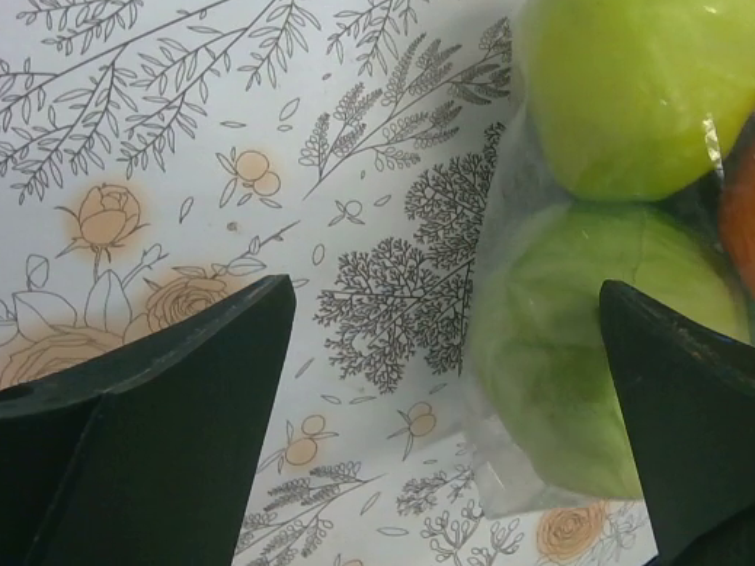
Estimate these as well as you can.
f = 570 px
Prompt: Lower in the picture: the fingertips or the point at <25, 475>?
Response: the point at <25, 475>

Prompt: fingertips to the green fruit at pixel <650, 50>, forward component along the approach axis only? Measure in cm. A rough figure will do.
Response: 3 centimetres

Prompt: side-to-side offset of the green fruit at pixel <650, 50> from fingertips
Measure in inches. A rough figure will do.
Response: 2 inches to the right

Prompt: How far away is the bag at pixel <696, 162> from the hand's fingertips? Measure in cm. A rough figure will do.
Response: 7 centimetres

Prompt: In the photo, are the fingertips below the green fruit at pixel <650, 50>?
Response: yes

